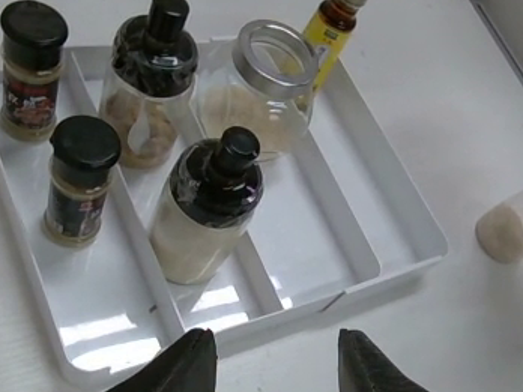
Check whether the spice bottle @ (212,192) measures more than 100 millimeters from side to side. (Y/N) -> N
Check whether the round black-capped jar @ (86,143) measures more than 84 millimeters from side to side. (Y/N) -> N
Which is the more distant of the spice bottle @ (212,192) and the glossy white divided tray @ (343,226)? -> glossy white divided tray
